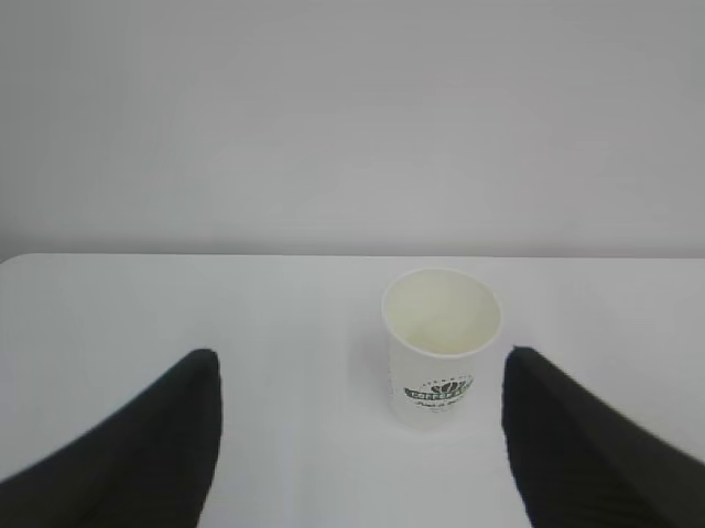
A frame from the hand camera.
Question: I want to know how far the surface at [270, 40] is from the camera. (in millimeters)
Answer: Roughly 481 millimeters.

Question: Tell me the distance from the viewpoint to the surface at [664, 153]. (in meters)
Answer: Roughly 0.567 meters.

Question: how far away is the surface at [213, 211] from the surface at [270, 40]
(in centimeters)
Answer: Roughly 21.2 centimeters.

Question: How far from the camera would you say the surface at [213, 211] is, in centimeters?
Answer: Roughly 61.3 centimeters.

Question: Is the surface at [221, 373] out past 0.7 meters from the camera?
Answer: No.

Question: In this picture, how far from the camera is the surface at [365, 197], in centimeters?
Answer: Roughly 60.1 centimeters.

